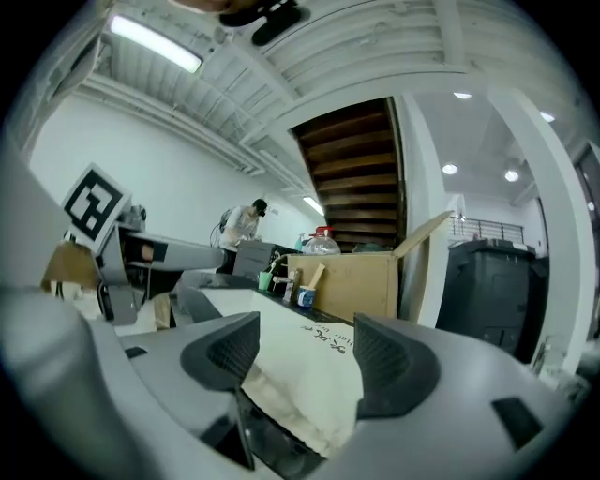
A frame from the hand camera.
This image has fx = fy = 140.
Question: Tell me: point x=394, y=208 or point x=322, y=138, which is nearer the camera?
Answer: point x=322, y=138

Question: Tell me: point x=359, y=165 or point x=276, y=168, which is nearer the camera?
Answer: point x=359, y=165

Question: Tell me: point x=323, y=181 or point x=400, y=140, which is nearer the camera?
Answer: point x=400, y=140

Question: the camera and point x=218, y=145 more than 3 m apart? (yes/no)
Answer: no

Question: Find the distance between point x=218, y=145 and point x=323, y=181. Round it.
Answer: 1.8 m

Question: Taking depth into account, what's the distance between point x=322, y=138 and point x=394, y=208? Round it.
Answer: 1.4 m

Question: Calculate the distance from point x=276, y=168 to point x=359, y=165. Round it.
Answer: 1.5 m

